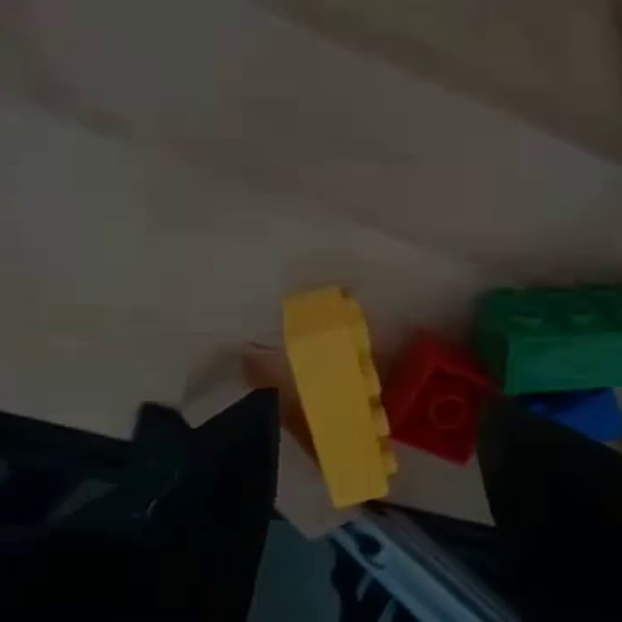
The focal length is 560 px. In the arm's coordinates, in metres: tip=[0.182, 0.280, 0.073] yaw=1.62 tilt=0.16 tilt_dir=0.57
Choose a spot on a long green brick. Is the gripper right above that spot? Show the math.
Long green brick: pixel (593, 337)
Where the gripper would land: (343, 255)
Offset right in the image: about 0.069 m
Offset up in the image: about -0.015 m
Image right, in the arm's axes = (cos(yaw), sin(yaw)) = (cos(1.62), sin(1.62)) = (-0.049, 0.999)
Image up, in the arm's axes = (-sin(yaw), cos(yaw)) = (-0.999, -0.049)
Move = offset right * image right + offset up * image up = 0.069 * (-0.049, 0.999) + (-0.015) * (-0.999, -0.049) = (0.012, 0.070) m
Target = tip + move = (0.182, 0.280) + (0.012, 0.070) = (0.194, 0.350) m
Distance to move = sqrt(0.012^2 + 0.070^2) = 0.071 m
Lined up (within 0.02 m)? 0.071 >= 0.02, so no
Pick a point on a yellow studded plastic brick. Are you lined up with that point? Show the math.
Yellow studded plastic brick: pixel (341, 396)
Where the gripper would land: (343, 255)
Offset right in the image: about -0.004 m
Offset up in the image: about -0.029 m
Image right, in the arm's axes = (cos(yaw), sin(yaw)) = (cos(1.62), sin(1.62)) = (-0.049, 0.999)
Image up, in the arm's axes = (-sin(yaw), cos(yaw)) = (-0.999, -0.049)
Move = offset right * image right + offset up * image up = -0.004 * (-0.049, 0.999) + (-0.029) * (-0.999, -0.049) = (0.029, -0.003) m
Target = tip + move = (0.182, 0.280) + (0.029, -0.003) = (0.211, 0.277) m
Distance to move = sqrt(0.029^2 + (-0.003)^2) = 0.029 m
Lined up (within 0.02 m)? 0.029 >= 0.02, so no
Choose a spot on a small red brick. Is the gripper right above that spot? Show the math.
Small red brick: pixel (437, 396)
Where the gripper would land: (343, 255)
Offset right in the image: about 0.028 m
Offset up in the image: about -0.040 m
Image right, in the arm's axes = (cos(yaw), sin(yaw)) = (cos(1.62), sin(1.62)) = (-0.049, 0.999)
Image up, in the arm's axes = (-sin(yaw), cos(yaw)) = (-0.999, -0.049)
Move = offset right * image right + offset up * image up = 0.028 * (-0.049, 0.999) + (-0.040) * (-0.999, -0.049) = (0.039, 0.030) m
Target = tip + move = (0.182, 0.280) + (0.039, 0.030) = (0.221, 0.310) m
Distance to move = sqrt(0.039^2 + 0.030^2) = 0.049 m
Lined up (within 0.02 m)? 0.049 >= 0.02, so no
